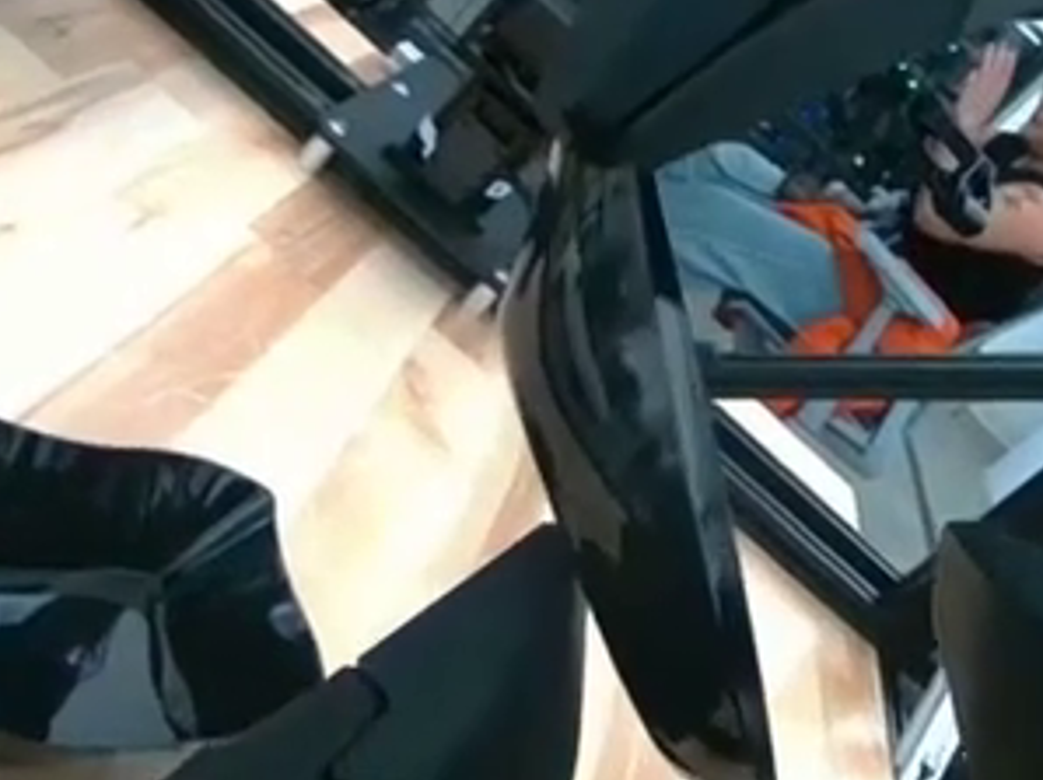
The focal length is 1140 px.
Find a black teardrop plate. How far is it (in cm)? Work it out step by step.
Pixel: (607, 379)
Edge pixels: (554, 505), (720, 463)
Apparent size = √((720 − 554)² + (505 − 463)²) = 171 px
Physical size ≈ 1.6 cm
Distance = focal length × physical size / apparent size = 1140 × 1.6 / 171 = 10.7 cm
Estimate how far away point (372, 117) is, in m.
0.572
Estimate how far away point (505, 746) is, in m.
0.076
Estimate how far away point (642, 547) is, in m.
0.100
